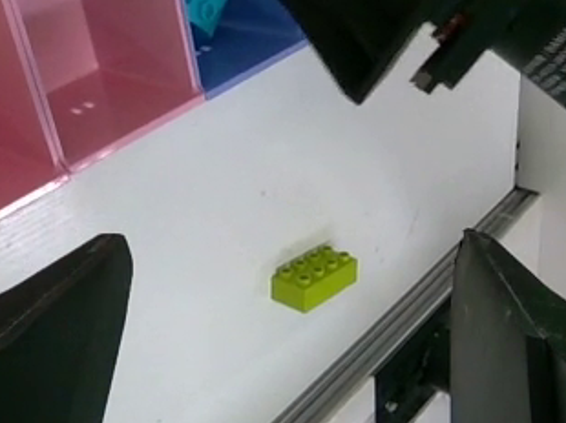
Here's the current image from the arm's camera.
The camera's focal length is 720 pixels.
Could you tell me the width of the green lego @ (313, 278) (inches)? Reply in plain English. Close to 1.5 inches.
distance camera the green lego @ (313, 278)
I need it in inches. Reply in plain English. That's 20.2 inches.
